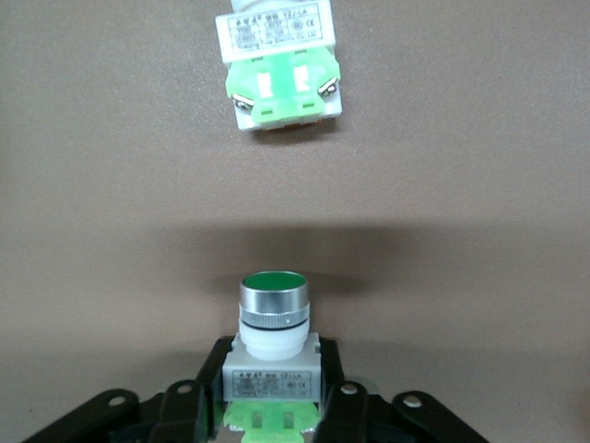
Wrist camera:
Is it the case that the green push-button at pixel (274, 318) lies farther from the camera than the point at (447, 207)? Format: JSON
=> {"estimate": false}
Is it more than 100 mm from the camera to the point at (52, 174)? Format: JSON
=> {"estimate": true}
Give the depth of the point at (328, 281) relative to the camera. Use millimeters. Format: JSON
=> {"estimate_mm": 153}
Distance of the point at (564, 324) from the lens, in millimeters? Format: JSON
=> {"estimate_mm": 156}
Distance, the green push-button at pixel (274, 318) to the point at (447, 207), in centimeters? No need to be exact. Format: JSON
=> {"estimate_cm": 8}
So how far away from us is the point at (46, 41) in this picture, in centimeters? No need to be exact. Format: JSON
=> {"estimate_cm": 14}
